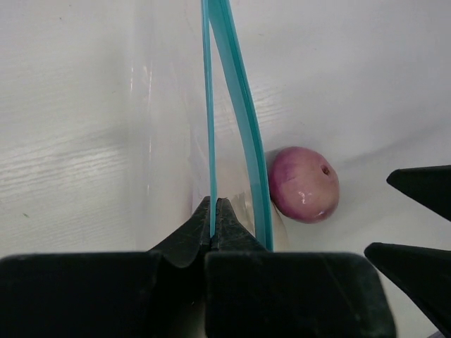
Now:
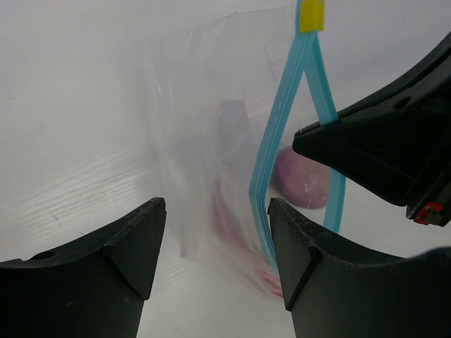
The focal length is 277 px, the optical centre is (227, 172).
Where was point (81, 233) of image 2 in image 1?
[25, 214]
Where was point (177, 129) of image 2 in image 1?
[162, 106]
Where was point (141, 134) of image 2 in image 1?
[118, 105]
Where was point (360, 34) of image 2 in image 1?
[383, 36]
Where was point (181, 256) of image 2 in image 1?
hidden
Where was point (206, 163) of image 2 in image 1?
[191, 152]
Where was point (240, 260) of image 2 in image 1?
hidden
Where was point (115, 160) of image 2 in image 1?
[80, 132]
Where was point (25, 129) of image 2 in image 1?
out of view
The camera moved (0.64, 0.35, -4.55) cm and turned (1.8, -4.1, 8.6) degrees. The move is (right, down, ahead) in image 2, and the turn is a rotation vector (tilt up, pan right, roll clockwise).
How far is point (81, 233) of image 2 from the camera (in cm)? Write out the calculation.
Match in image 1: (25, 214)
Lens distortion: small
Without the rotation = (25, 214) rotated by (-1.8, 4.1, -8.6) degrees = (61, 248)
Shift in x = 61 − 81 = -20 px
Pixels from centre = 61 − 227 = -166 px
Depth = (focal length × move right − pixels from centre × move ahead) / shift = (277 × 0.64 − (-166) × (-4.55)) / (-20) = (177.28 − 755.3) / (-20) = -578.02 / (-20) = 28.9 cm
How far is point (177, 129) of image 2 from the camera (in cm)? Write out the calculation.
Match in image 1: (162, 106)
Lens distortion: small
Without the rotation = (162, 106) rotated by (-1.8, 4.1, -8.6) degrees = (175, 125)
Shift in y = 125 − 129 = -4 px, too small to triangulate
Depth by eye ≈ 30.9 cm
